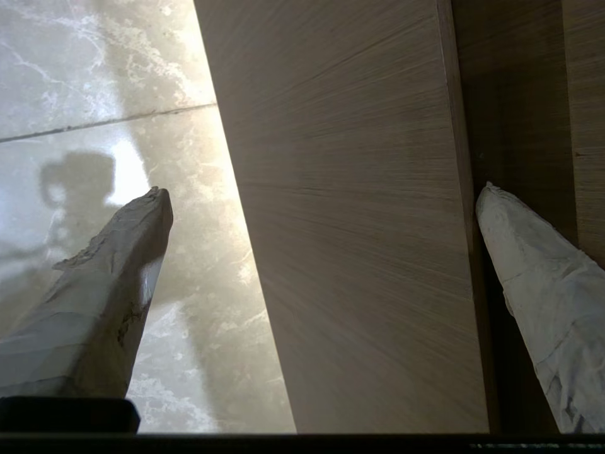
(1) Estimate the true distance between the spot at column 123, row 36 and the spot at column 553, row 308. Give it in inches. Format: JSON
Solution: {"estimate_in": 22.2}
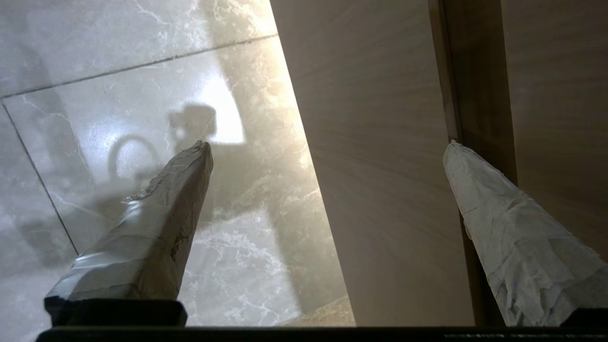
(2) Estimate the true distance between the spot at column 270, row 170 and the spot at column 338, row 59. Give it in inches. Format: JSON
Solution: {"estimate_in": 16.6}
